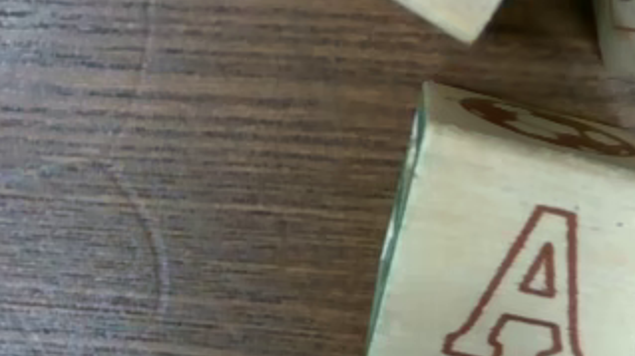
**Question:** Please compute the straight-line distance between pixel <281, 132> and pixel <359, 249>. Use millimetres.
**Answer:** 21

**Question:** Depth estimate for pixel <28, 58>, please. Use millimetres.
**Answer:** 96

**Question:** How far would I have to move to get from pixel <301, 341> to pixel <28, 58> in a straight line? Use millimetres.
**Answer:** 56

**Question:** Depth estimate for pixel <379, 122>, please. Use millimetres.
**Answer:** 90

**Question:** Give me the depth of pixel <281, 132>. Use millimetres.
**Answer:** 93

